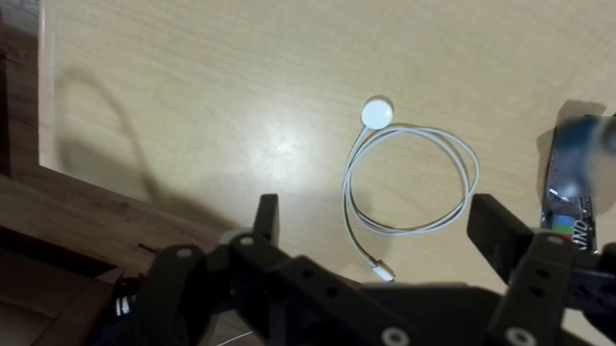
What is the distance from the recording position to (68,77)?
1.102 ft

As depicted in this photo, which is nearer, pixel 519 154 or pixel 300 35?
pixel 300 35

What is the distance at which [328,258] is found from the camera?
1.339ft

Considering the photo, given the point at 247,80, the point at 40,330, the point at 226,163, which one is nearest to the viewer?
the point at 247,80

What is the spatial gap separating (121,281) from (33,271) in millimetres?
309

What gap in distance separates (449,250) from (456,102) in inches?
6.57

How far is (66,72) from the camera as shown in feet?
1.10

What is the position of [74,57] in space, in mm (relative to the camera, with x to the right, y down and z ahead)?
(-217, -107, 326)

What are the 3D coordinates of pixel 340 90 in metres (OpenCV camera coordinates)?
(0.027, -0.074, 0.313)

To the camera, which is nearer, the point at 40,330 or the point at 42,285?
the point at 40,330

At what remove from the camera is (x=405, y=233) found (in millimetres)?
376

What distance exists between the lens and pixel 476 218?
0.15 meters

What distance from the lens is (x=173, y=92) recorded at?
33.0cm

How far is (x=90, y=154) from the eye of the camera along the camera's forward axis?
37.5 cm

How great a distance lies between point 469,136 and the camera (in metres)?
0.32

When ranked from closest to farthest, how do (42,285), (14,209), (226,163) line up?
(226,163) → (42,285) → (14,209)

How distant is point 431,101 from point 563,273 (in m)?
0.24

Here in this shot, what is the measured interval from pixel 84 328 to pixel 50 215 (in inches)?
19.75

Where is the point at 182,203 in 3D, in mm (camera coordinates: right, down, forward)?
(-142, 33, 392)

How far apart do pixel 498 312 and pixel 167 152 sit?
34.6 cm

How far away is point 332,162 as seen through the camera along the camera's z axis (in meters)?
0.35

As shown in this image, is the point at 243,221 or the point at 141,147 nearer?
the point at 141,147

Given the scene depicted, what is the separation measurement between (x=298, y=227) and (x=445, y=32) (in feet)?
0.78
